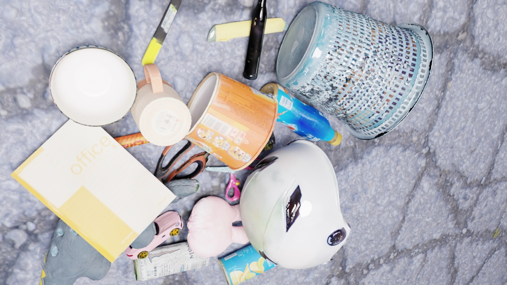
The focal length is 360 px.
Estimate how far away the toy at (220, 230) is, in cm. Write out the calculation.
Edges: (187, 240), (249, 240)
Physical span parallel to the image plane ≈ 12.7 cm
Span in pixels = 249 - 187 = 62 px
Depth = focal length × physical span / span in pixels = 360 × 12.7 / 62 = 73.7 cm
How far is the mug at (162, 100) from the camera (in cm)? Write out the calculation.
Edges: (143, 66), (189, 129)
Physical span parallel to the image plane ≈ 12.3 cm
Span in pixels = √((189 - 143)² + (129 - 66)²) = 78 px
Depth = focal length × physical span / span in pixels = 360 × 12.3 / 78 = 56.8 cm
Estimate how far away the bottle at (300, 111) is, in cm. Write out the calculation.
Edges: (259, 90), (340, 143)
Physical span parallel to the image plane ≈ 19.4 cm
Span in pixels = √((340 - 259)² + (143 - 90)²) = 97 px
Depth = focal length × physical span / span in pixels = 360 × 19.4 / 97 = 72.0 cm
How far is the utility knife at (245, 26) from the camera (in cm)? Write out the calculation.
Edges: (207, 36), (286, 22)
Physical span parallel to the image plane ≈ 14.0 cm
Span in pixels = √((286 - 207)² + (36 - 22)²) = 80 px
Depth = focal length × physical span / span in pixels = 360 × 14.0 / 80 = 63.0 cm
